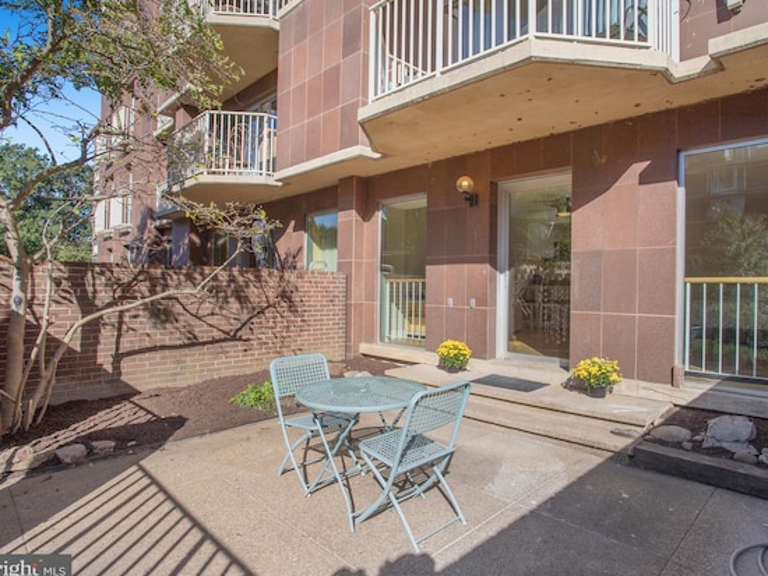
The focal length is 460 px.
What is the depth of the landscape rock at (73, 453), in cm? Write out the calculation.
Opposite edges: (56, 457), (88, 450)
Physical size ~ 27.4 cm
Apparent size = sqrt((88 - 56)**2 + (457 - 450)**2) = 33 px
Distance = focal length * physical size / apparent size = 460 * 27.4 / 33 = 381.9 cm
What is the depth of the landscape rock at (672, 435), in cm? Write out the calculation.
Opposite edges: (649, 432), (691, 436)
Physical size ~ 38.0 cm
Apparent size = sqrt((691 - 649)**2 + (436 - 432)**2) = 42 px
Distance = focal length * physical size / apparent size = 460 * 38.0 / 42 = 416.2 cm
